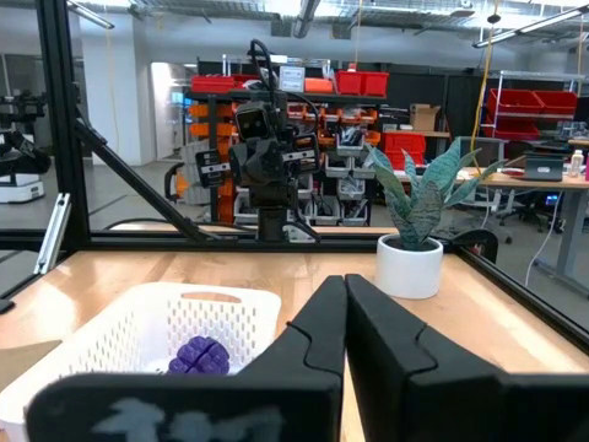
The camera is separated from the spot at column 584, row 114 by 377 centimeters.
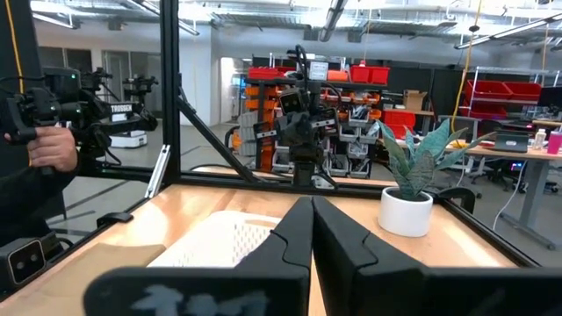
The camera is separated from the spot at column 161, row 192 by 70 centimeters.
